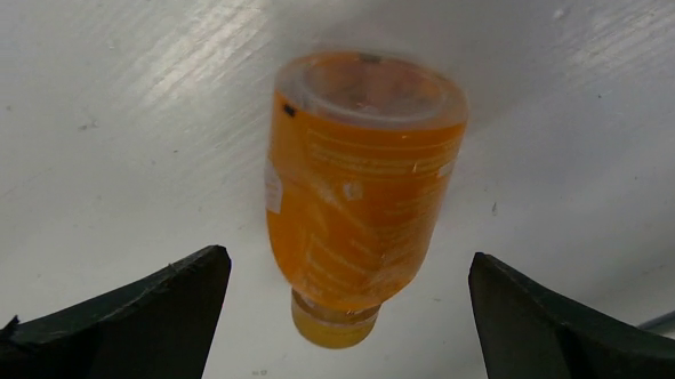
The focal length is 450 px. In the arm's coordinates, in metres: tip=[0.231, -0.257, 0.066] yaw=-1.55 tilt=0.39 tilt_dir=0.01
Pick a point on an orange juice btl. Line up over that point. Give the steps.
Orange juice btl: pixel (360, 198)
Going straight down, the gripper lands at: (347, 257)
Gap right in the picture ≈ 0.004 m
Gap up in the picture ≈ 0.024 m
Picture right, in the arm's axes = (cos(yaw), sin(yaw)) = (cos(-1.55), sin(-1.55)) = (0.021, -1.000)
Picture up, in the arm's axes = (-sin(yaw), cos(yaw)) = (1.000, 0.021)
Move = gap right × picture right + gap up × picture up = 0.004 × (0.021, -1.000) + 0.024 × (1.000, 0.021) = (0.024, -0.003) m
New position = tip + move = (0.231, -0.257) + (0.024, -0.003) = (0.255, -0.260) m
Length of the move = √(0.024² + (-0.003)²) = 0.024 m
Lined up already (within 0.02 m)? 0.024 ≥ 0.02, so no
